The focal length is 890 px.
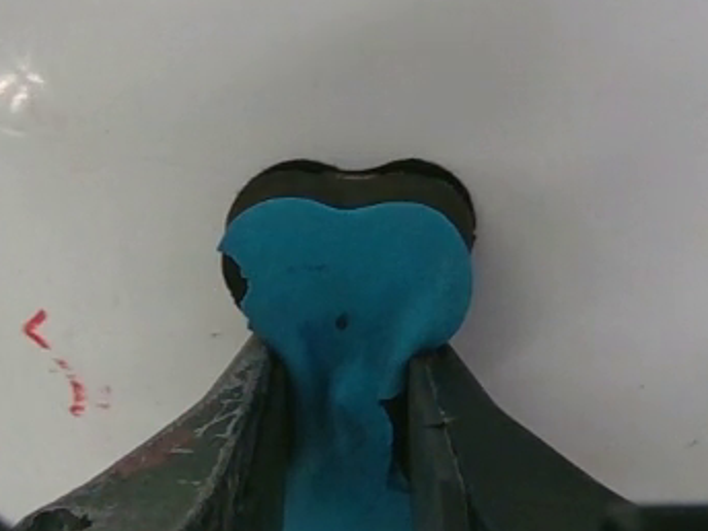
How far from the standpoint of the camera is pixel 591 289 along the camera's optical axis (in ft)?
0.45

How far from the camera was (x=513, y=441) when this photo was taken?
0.325ft

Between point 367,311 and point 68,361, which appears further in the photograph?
point 68,361

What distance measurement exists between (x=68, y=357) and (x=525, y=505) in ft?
0.31

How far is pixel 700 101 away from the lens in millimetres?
118

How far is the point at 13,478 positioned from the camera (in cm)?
16.9

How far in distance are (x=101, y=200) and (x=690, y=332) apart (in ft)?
0.30

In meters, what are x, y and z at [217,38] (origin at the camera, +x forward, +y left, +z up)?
(0.118, 0.018, 0.030)

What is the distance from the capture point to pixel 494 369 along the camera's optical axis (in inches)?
5.72

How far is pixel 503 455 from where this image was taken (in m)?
0.10

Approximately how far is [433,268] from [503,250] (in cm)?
1.5

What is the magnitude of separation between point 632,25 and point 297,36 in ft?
0.14

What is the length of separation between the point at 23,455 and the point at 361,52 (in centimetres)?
10.0

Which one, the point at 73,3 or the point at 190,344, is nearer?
the point at 73,3

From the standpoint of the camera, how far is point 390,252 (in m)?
0.12

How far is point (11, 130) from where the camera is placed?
130 millimetres

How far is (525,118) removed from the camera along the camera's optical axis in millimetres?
121

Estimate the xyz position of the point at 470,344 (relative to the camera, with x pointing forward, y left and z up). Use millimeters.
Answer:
(143, -19, -13)

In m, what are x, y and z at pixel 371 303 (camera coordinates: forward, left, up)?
(0.125, -0.003, -0.005)

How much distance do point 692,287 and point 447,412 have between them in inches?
1.97
